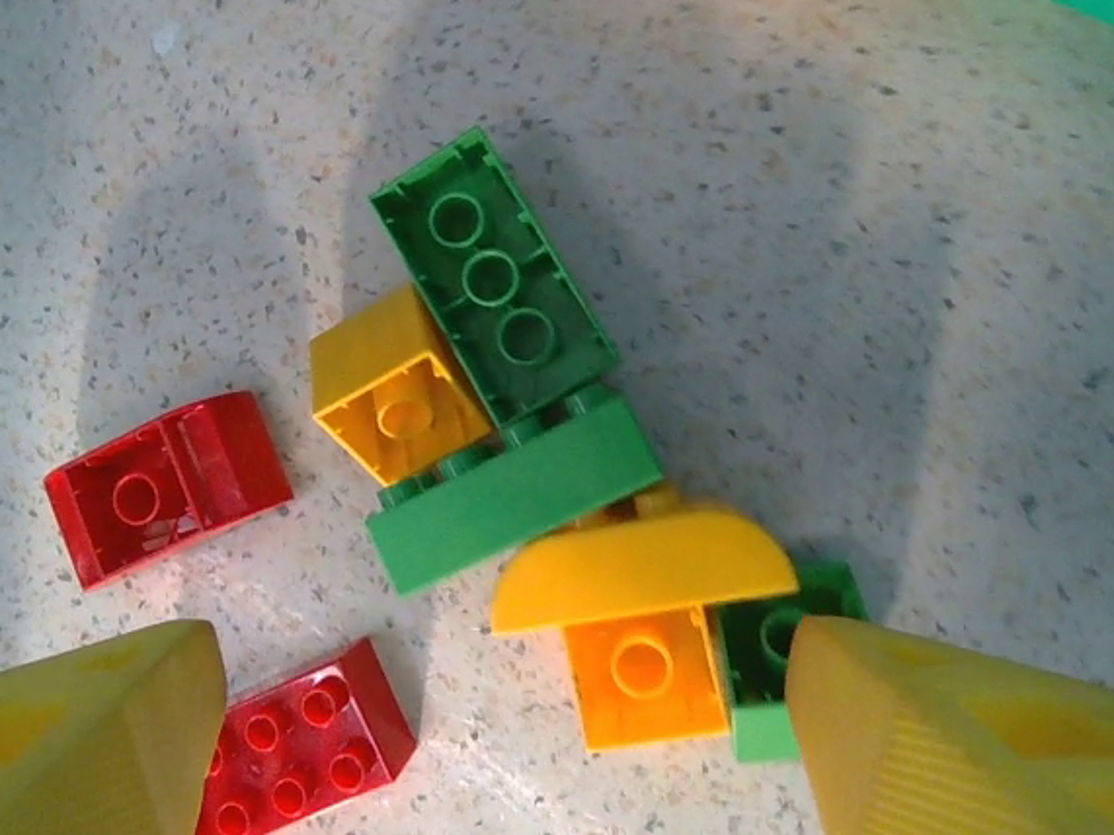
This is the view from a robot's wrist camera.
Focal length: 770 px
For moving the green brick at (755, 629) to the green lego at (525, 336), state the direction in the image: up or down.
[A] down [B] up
B
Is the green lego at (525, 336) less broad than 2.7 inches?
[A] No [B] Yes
B
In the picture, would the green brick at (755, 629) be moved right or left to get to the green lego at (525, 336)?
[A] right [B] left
B
